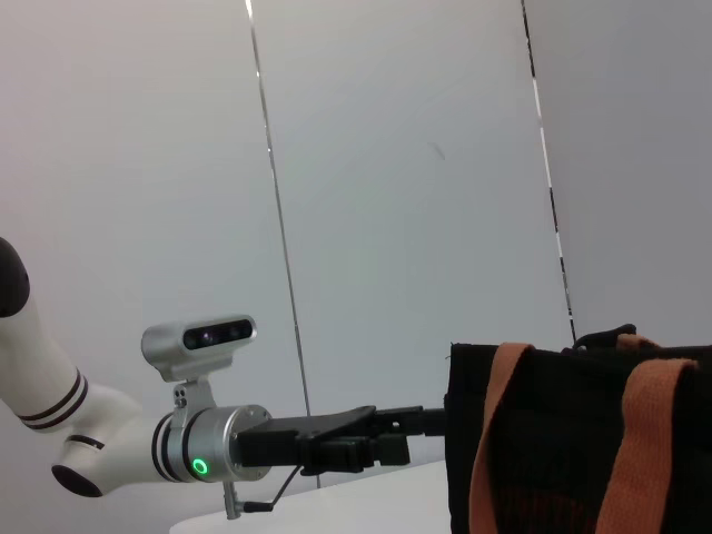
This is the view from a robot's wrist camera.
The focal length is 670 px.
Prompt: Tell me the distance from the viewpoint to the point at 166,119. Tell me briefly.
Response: Around 0.841 meters.

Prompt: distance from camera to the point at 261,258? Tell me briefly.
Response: Depth: 0.871 meters.

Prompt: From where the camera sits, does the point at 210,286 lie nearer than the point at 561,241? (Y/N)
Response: Y

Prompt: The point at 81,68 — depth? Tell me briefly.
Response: About 0.815 meters.

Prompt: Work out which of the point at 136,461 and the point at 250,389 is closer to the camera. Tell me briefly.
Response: The point at 136,461 sits closer.

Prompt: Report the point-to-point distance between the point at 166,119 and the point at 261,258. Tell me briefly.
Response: About 0.208 meters, straight-line.

